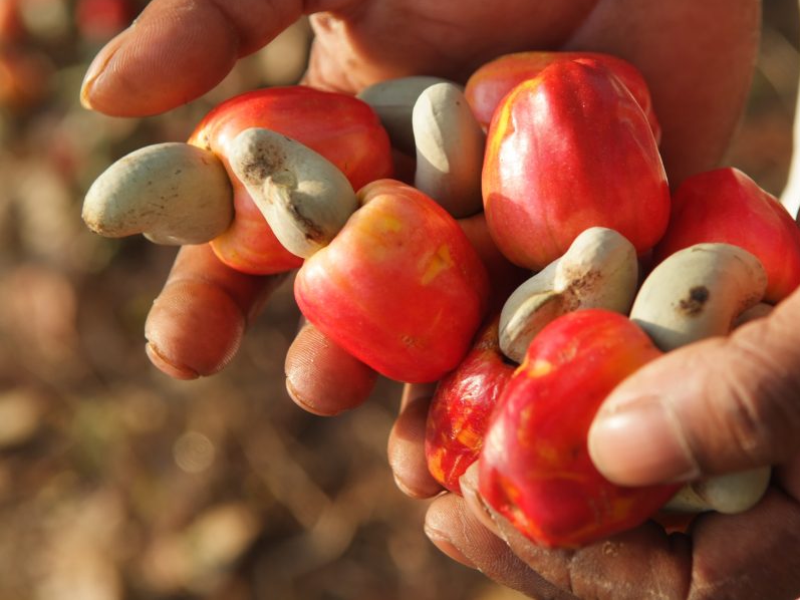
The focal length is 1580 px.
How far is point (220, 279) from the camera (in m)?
0.520
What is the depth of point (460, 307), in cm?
43.3
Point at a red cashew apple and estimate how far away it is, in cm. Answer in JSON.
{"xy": [558, 434], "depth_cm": 37.2}
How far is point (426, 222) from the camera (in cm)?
43.2
